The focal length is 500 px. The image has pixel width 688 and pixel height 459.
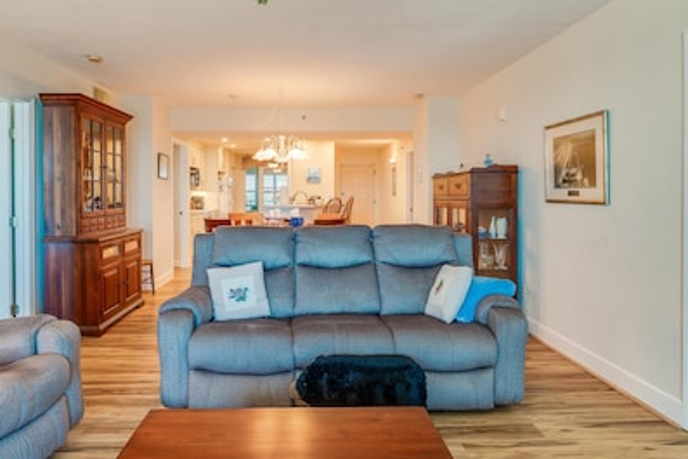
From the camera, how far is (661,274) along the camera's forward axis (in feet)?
10.2

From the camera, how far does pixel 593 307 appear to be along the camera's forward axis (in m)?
3.80

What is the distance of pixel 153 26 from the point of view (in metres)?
3.64

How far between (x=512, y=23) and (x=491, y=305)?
2152 millimetres

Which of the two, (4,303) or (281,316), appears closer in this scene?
(281,316)

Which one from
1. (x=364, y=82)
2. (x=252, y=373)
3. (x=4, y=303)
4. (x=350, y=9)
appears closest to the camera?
(x=252, y=373)

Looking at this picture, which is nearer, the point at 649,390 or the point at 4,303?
the point at 649,390

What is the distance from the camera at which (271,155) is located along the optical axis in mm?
7155

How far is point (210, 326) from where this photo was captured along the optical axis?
9.74 feet

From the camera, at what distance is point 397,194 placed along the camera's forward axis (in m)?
11.0

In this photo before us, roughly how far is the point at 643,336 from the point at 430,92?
391 centimetres

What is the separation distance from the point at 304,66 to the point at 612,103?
2701 mm

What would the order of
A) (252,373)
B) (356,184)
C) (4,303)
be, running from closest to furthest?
(252,373), (4,303), (356,184)

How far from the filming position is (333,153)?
1141 cm

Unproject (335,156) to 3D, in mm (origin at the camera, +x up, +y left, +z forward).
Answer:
(1797, 240, 12203)

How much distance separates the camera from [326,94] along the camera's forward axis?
6.24 m

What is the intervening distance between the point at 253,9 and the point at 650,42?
2.50m

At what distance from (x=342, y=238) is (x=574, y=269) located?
185 cm

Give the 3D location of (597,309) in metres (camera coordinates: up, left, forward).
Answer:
(-0.55, -1.78, 3.75)

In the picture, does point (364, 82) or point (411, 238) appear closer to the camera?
point (411, 238)

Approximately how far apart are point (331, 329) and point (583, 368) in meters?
2.07

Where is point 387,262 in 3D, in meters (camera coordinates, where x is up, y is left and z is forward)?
(-0.22, -0.29, 3.59)

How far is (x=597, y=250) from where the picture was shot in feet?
12.3
